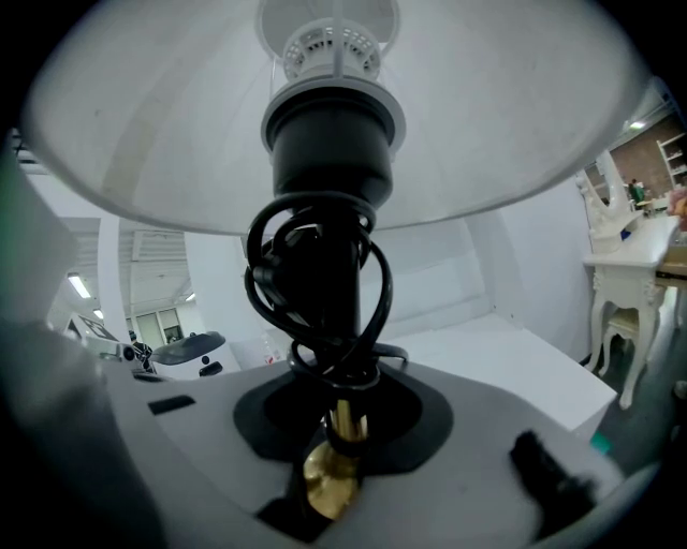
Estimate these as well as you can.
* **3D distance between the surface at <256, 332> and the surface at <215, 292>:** 59.0 centimetres.
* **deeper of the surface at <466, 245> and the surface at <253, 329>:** The surface at <253, 329>.
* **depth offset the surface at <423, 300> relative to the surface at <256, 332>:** -34.9 centimetres.
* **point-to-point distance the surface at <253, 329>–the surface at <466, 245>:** 137.3 centimetres.
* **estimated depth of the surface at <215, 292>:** 119.8 centimetres.
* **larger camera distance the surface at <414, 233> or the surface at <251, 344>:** The surface at <251, 344>.
